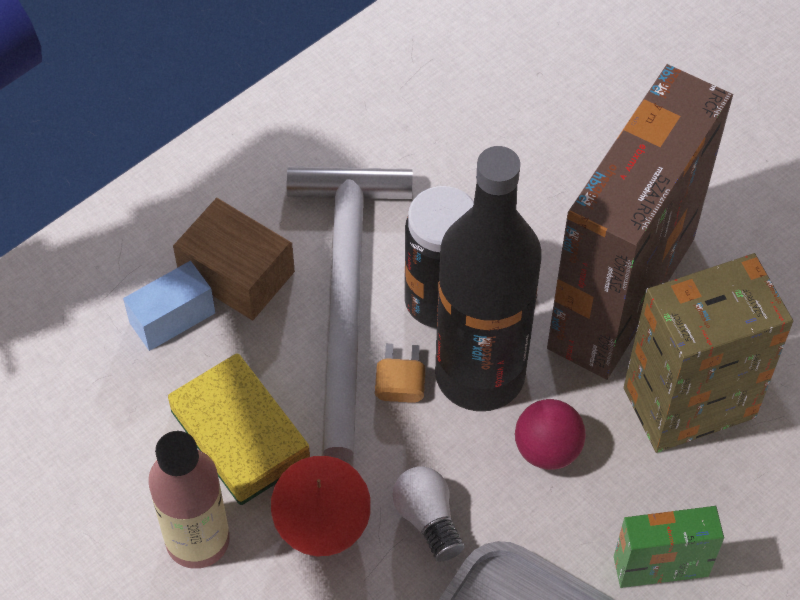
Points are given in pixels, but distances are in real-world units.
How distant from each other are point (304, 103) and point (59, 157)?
91.4 cm

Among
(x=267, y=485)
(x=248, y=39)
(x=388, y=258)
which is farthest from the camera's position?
(x=248, y=39)

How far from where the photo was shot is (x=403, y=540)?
140.7 cm

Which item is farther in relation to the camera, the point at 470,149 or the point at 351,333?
the point at 470,149

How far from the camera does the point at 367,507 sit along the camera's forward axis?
137.0 cm

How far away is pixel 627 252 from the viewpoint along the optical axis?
1.315 m

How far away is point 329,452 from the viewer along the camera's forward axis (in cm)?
143.0

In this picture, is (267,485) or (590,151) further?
(590,151)

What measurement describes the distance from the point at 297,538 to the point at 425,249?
249 mm

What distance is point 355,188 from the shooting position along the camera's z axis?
61.05 inches

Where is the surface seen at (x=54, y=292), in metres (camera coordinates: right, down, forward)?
(-0.297, -0.006, 1.523)

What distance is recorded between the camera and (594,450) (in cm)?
144.8

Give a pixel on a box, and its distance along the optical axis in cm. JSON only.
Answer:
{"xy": [668, 546], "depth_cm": 132.5}

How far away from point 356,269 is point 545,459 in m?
0.241

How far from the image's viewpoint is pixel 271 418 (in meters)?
1.430

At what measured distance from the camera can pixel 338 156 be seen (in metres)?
1.598

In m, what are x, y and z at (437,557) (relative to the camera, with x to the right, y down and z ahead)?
(0.029, 0.199, 1.372)

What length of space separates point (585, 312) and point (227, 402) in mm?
298
